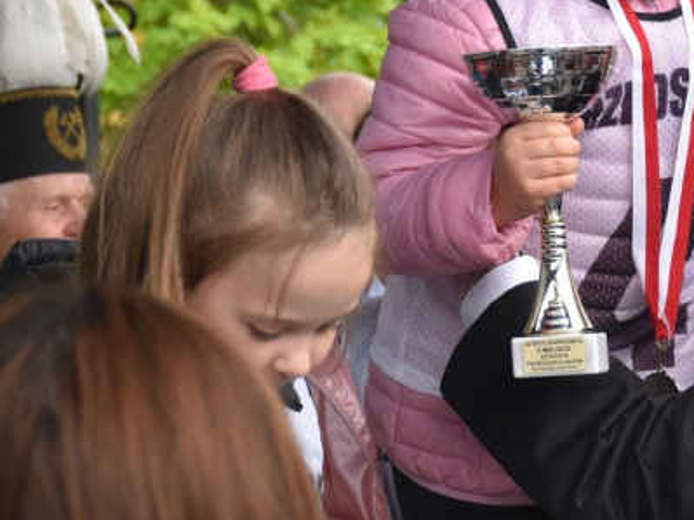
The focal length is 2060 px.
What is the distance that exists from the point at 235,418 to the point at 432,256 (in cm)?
148

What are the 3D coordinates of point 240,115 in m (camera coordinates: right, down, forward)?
(-0.14, -0.19, 2.69)

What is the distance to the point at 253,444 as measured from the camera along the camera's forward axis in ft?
4.85

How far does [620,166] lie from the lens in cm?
310

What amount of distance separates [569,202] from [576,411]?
1.41 feet

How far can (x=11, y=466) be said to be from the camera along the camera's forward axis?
1457 mm

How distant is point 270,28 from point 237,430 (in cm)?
847

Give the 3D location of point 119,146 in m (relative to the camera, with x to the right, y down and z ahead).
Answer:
(-0.30, -0.15, 2.72)

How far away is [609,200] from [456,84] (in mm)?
295

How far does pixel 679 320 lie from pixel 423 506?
19.9 inches

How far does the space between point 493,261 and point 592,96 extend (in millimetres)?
282

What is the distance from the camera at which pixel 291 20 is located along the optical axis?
1006 cm

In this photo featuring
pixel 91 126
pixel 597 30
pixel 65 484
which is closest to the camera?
pixel 65 484

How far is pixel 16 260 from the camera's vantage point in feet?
10.2

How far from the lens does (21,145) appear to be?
4.45 meters

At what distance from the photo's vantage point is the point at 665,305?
3.13 m

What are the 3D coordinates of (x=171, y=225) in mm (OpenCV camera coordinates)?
(-219, -44, 2604)

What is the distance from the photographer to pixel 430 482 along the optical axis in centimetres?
316

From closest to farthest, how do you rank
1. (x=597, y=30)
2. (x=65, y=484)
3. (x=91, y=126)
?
(x=65, y=484) < (x=597, y=30) < (x=91, y=126)

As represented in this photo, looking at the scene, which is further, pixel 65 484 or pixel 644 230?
pixel 644 230

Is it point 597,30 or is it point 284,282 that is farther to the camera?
point 597,30

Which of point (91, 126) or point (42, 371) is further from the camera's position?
point (91, 126)

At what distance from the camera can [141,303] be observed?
1.55m
